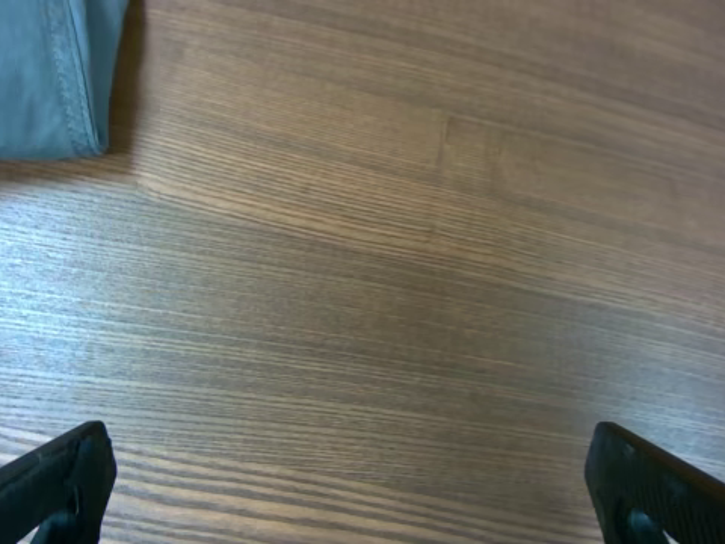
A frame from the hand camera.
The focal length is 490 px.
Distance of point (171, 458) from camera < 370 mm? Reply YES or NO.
YES.

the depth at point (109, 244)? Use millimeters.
243 mm.

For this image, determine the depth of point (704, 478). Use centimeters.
7.0 cm.

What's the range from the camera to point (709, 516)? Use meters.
0.065 m.

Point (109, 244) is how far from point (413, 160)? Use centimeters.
17.4 cm.

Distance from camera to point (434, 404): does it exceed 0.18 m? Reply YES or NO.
YES.

